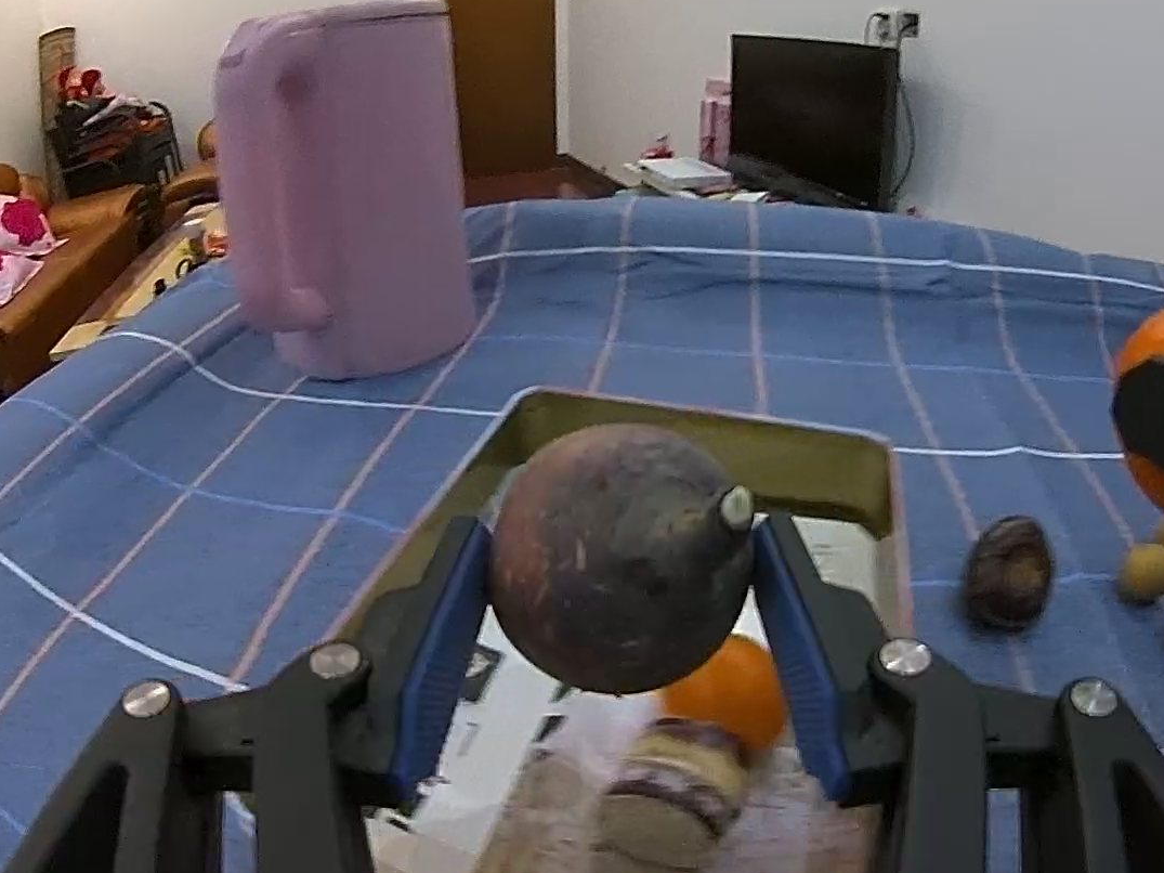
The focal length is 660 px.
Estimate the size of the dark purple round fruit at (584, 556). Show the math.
True span ≈ 4.3 cm
Endpoints: (491, 550), (752, 567)
Span in the image = √((752 - 491)² + (567 - 550)²) = 262 px
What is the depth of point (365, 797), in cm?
6.3
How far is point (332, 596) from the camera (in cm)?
21.8
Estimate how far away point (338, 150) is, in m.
0.31
